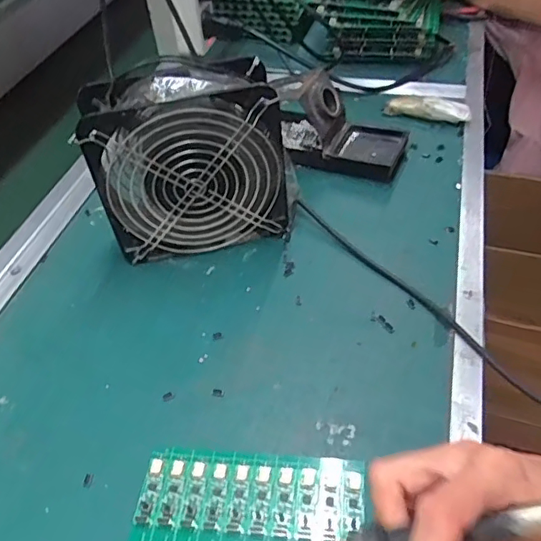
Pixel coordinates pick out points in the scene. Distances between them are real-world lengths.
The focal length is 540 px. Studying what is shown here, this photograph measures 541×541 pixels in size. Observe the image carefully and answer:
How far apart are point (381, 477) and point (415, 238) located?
265mm

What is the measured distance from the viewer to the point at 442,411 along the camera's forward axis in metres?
0.371

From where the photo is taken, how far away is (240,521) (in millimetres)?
330

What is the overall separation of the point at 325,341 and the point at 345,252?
94 mm

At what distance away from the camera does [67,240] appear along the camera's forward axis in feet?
1.683

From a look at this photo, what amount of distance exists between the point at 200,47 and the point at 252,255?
322 mm

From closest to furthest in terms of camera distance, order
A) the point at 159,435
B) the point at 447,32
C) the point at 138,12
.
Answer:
1. the point at 159,435
2. the point at 138,12
3. the point at 447,32

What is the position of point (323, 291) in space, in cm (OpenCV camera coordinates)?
(4.4, 1.7, 44.9)

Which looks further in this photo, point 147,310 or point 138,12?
point 138,12

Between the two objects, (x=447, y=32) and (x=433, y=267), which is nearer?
(x=433, y=267)

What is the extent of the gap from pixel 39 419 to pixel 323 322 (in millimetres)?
221

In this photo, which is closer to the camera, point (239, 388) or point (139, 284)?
point (239, 388)

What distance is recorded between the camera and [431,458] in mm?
270

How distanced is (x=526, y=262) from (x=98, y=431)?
101.3 cm

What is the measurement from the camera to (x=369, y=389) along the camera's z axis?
38.6 centimetres

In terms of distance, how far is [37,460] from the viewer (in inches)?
14.51

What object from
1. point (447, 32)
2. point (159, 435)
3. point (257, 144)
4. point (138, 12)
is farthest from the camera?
point (447, 32)

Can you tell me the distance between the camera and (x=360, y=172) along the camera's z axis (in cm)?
54.4

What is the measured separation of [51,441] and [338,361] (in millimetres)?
209

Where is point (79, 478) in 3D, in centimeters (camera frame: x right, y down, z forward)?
(-12.5, 13.6, 35.8)

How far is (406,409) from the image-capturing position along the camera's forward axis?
0.375m

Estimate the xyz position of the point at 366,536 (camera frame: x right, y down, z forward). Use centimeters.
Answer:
(4.3, 11.9, 24.4)

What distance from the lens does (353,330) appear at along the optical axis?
42.1 centimetres
